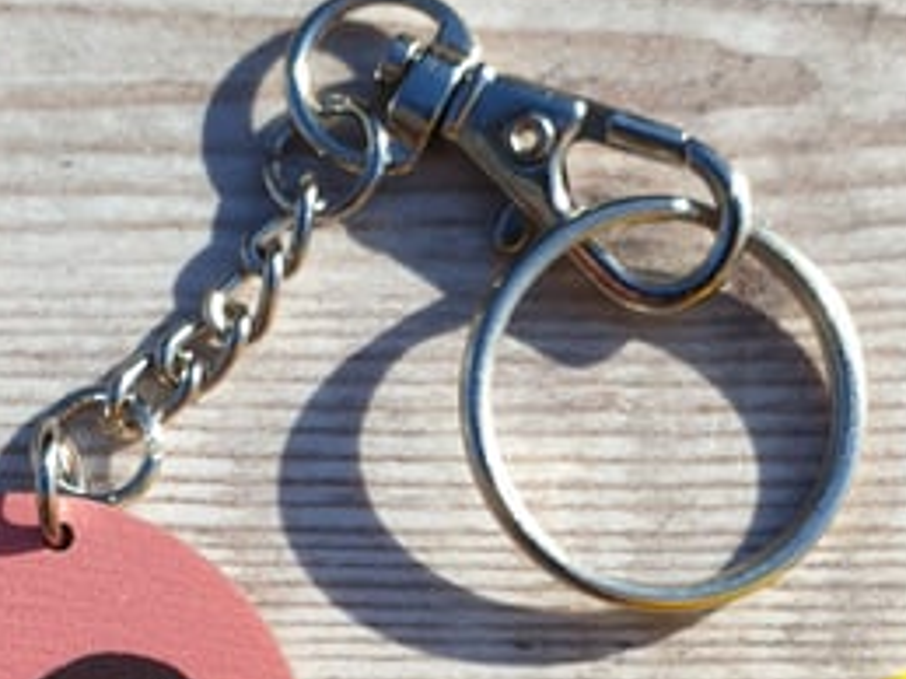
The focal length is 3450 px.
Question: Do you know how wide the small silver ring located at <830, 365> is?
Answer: 2.9 cm.

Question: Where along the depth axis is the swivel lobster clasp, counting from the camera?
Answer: 25.0 cm.

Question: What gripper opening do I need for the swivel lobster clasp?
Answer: 1.2 cm.

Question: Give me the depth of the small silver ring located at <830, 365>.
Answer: 24.9 cm.

